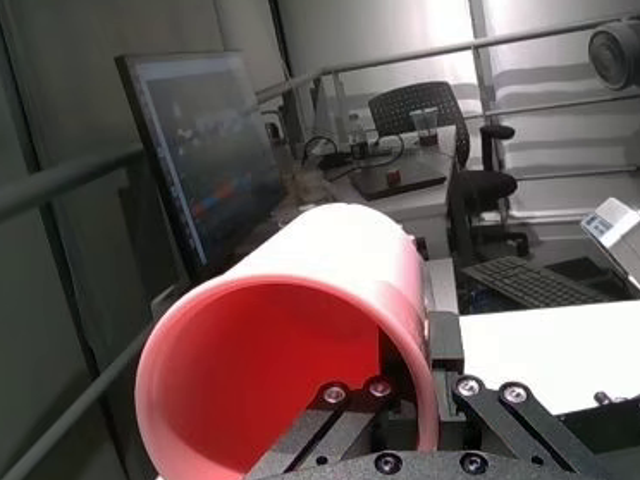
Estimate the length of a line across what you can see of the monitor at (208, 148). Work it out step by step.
Actual span ≈ 35.6 cm
Opposite edges: (177, 55), (240, 241)
Apparent span = √((240 − 177)² + (241 − 55)²) = 196 px
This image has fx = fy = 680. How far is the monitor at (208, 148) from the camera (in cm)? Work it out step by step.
Depth = focal length × actual span ÷ apparent span = 680 × 35.6 ÷ 196 = 123.5 cm
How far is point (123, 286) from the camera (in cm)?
157.7
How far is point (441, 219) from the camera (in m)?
1.52
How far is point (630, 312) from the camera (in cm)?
74.8
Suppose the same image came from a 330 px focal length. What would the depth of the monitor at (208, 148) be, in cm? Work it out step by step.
Depth = focal length × actual span ÷ apparent span = 330 × 35.6 ÷ 196 = 59.9 cm
